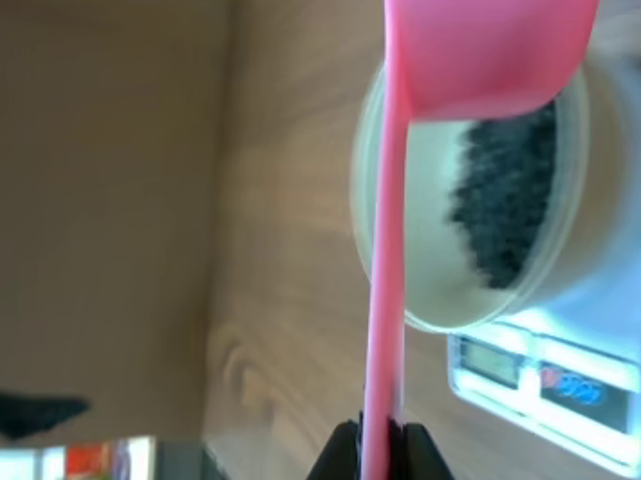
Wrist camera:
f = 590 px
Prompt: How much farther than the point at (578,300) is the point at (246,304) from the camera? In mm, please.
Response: 573 millimeters

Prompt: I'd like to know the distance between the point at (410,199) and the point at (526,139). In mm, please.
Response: 90 millimeters

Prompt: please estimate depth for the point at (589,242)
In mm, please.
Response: 258 millimeters

